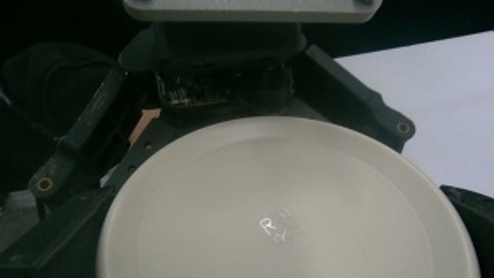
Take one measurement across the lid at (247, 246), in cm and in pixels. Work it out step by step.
Actual span ≈ 7.4 cm
Edge pixels: (100, 246), (470, 246)
Span in the image = 470 - 100 = 370 px
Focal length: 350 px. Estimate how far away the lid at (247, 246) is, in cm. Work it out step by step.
Depth = focal length × actual span / span in the image = 350 × 7.4 / 370 = 7.0 cm
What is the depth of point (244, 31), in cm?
9.5
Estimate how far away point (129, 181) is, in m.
0.080
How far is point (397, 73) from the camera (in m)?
0.446
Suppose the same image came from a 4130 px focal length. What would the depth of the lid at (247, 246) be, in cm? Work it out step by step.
Depth = focal length × actual span / span in the image = 4130 × 7.4 / 370 = 82.6 cm
